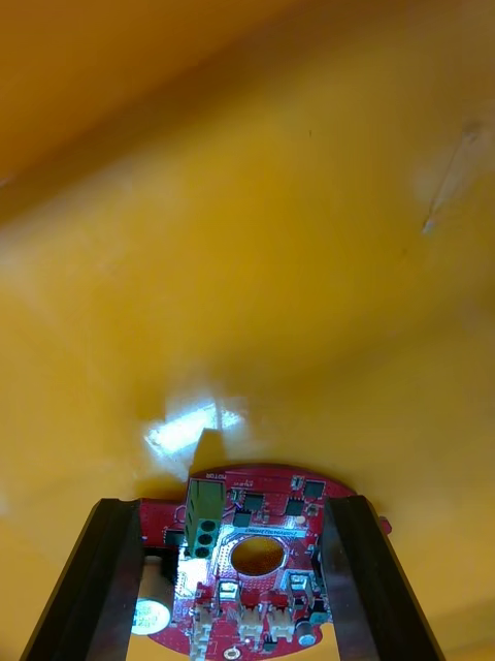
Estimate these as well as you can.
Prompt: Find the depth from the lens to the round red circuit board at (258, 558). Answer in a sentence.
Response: From the lens, the round red circuit board at (258, 558) is about 13.7cm away.

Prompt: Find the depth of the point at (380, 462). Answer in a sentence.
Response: From the lens, the point at (380, 462) is about 12.6cm away.

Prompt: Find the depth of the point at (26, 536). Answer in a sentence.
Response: From the lens, the point at (26, 536) is about 13.7cm away.

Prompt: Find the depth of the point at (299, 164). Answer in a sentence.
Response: From the lens, the point at (299, 164) is about 8.3cm away.

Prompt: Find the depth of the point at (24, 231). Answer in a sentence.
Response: From the lens, the point at (24, 231) is about 8.7cm away.

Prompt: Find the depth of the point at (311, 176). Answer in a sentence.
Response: From the lens, the point at (311, 176) is about 8.4cm away.

